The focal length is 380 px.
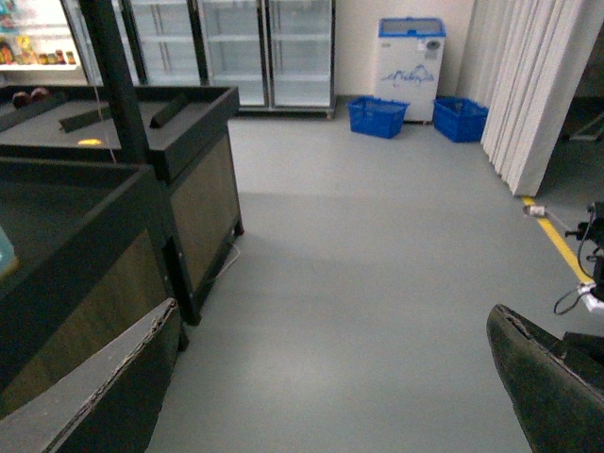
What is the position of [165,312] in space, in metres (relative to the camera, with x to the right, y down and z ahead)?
(-0.033, 0.020, 0.090)

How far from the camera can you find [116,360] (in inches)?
2.92

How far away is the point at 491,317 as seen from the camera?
0.099m

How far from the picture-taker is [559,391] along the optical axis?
0.075m

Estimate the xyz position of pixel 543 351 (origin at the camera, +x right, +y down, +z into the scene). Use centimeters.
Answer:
(5.1, 2.6, 7.9)

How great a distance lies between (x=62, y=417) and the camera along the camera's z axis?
61 mm

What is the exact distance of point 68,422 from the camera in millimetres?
61

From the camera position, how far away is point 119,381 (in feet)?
0.236

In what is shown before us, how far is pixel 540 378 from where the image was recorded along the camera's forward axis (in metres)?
0.080

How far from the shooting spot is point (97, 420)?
6.7cm

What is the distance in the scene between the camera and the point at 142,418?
81 mm
